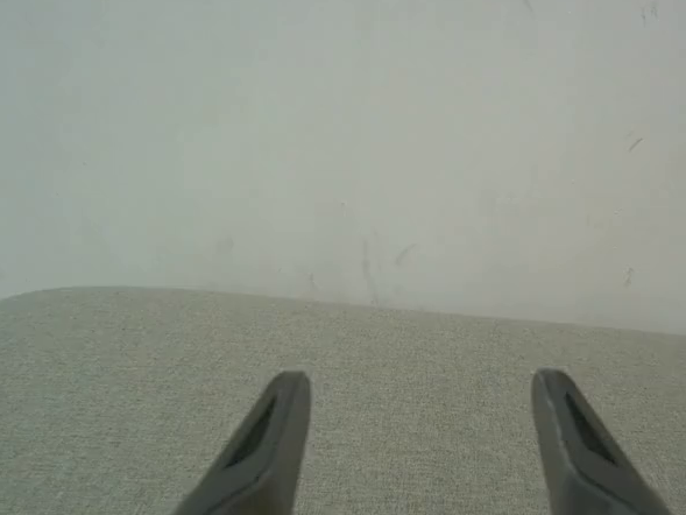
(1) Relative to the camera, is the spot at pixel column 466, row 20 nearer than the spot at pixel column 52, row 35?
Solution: Yes.
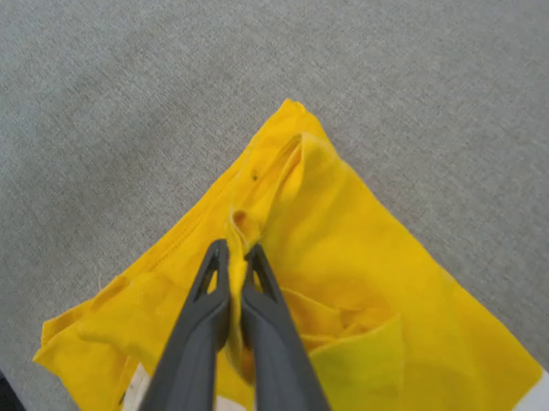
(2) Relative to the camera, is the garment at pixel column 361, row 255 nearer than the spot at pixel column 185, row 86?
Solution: Yes.
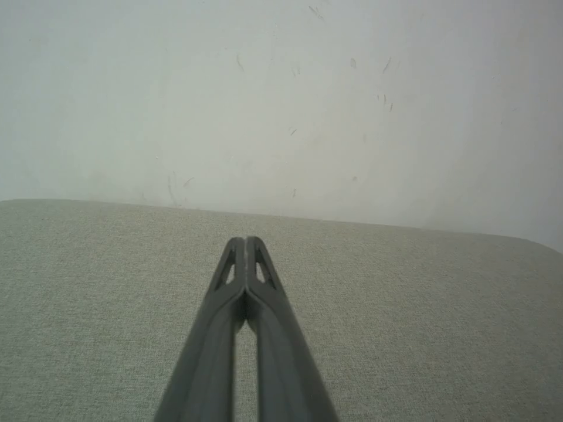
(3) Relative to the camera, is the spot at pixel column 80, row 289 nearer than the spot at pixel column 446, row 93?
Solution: Yes.
